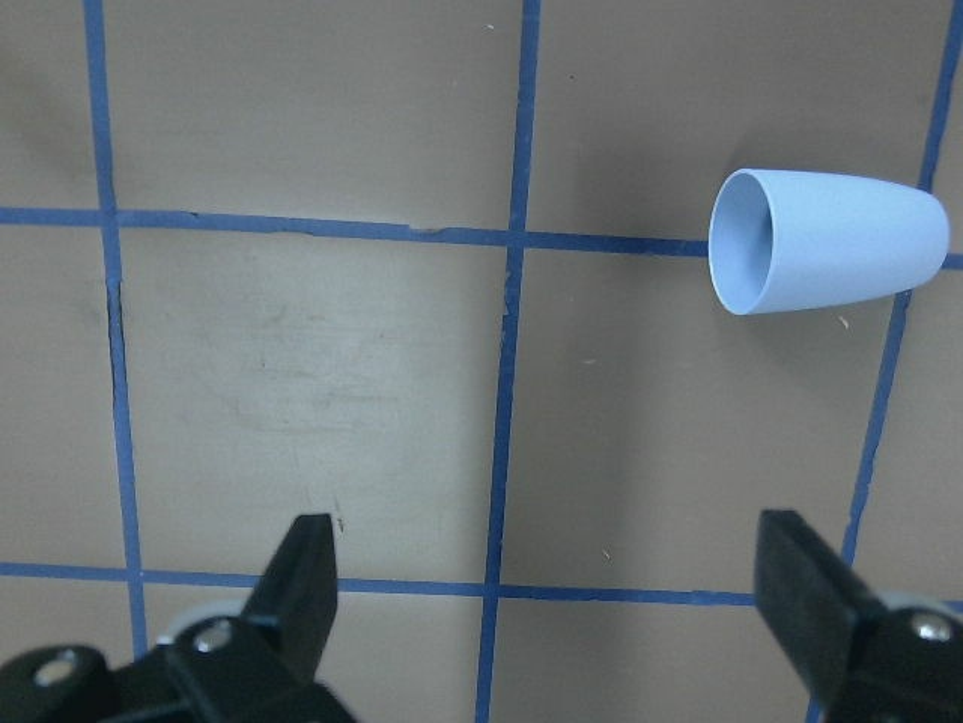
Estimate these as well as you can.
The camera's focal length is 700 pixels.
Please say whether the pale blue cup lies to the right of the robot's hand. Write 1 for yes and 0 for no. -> 1
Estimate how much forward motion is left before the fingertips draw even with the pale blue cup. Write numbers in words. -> Eight inches.
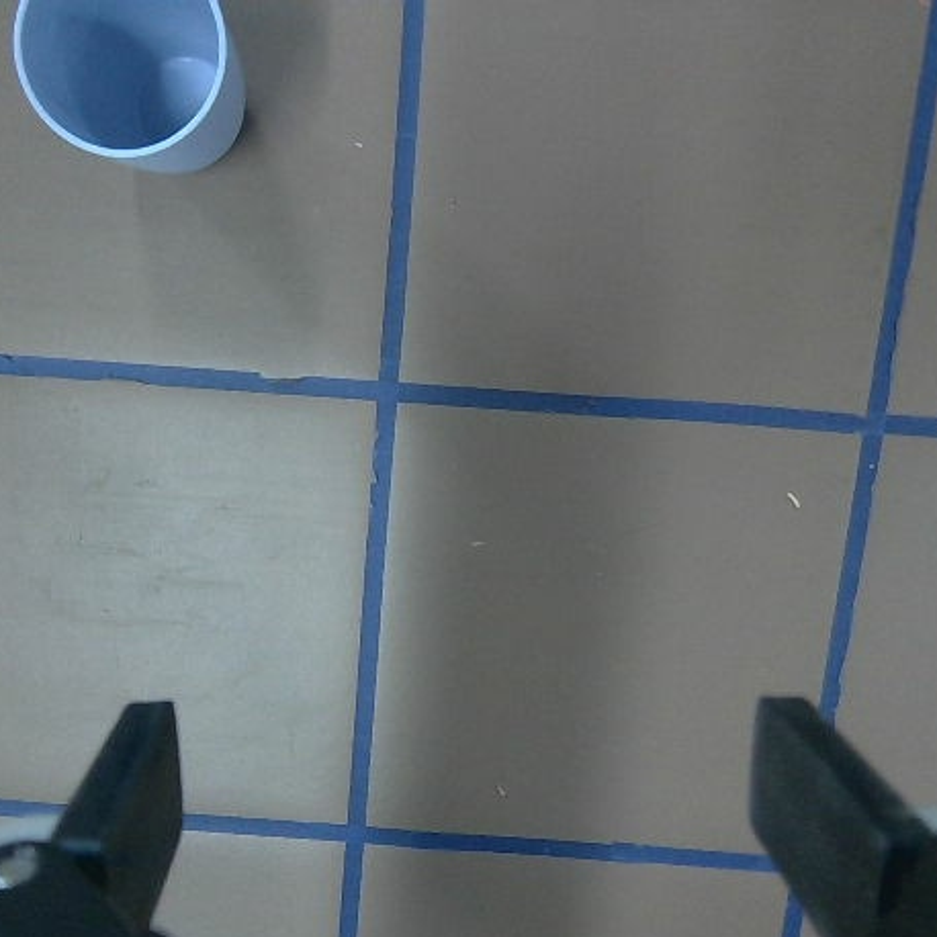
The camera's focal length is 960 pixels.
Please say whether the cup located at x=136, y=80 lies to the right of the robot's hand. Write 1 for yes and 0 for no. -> 0
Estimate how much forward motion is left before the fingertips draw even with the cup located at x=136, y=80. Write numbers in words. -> Thirteen inches.
